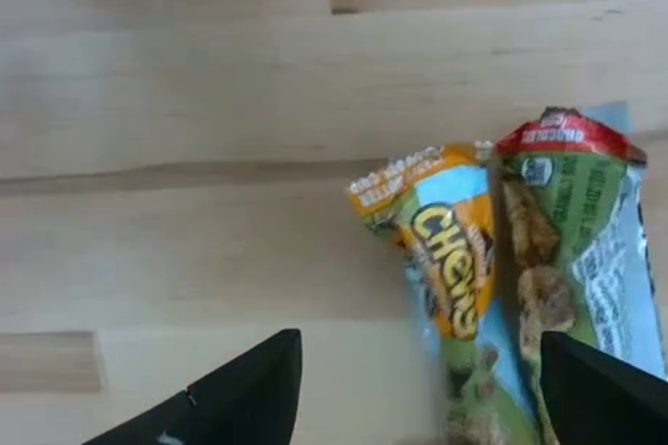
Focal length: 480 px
When the wrist drifts right in the image from above the orange-and-green bar at (454,293), is it going toward or away from the red-and-green bar at (582,242)?
toward

If the red-and-green bar at (582,242) drifted to the right in the image, would it gain clearance from the orange-and-green bar at (454,293)?
yes

